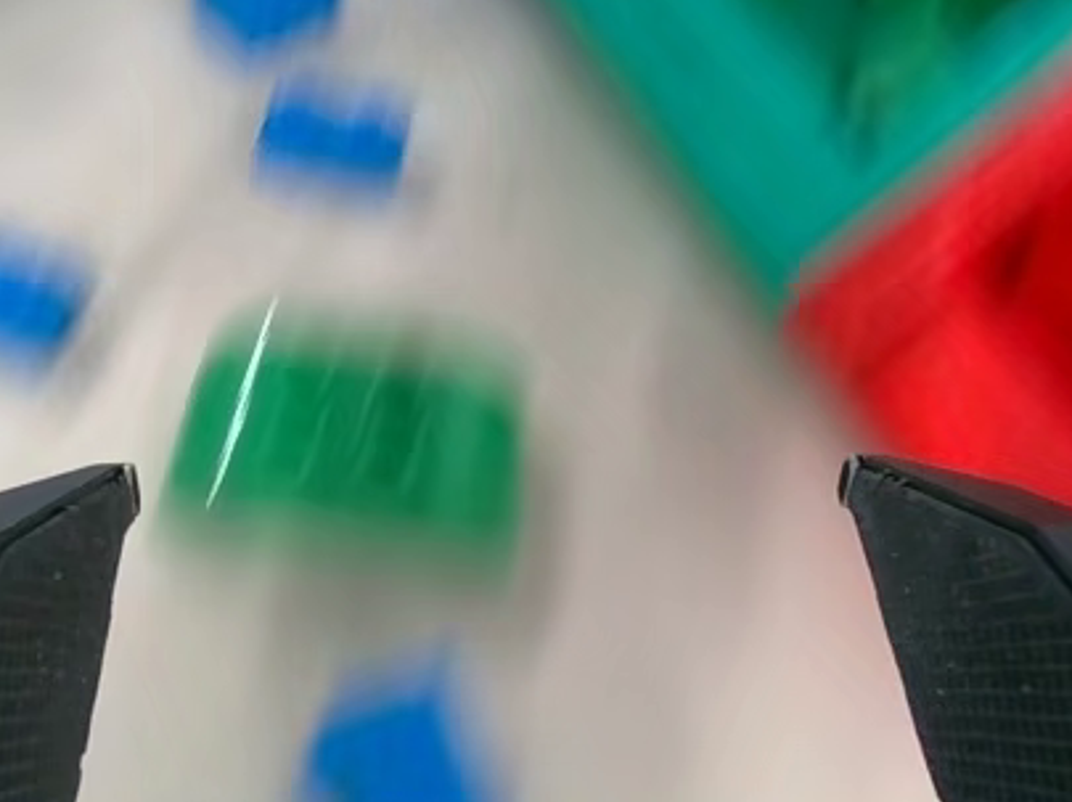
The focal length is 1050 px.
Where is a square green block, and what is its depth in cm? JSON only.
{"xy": [374, 430], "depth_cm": 18.3}
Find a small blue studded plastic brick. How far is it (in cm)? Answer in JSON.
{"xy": [3, 289], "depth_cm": 19.8}
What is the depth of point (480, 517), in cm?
18.1
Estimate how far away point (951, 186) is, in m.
0.171
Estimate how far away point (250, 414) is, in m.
0.183
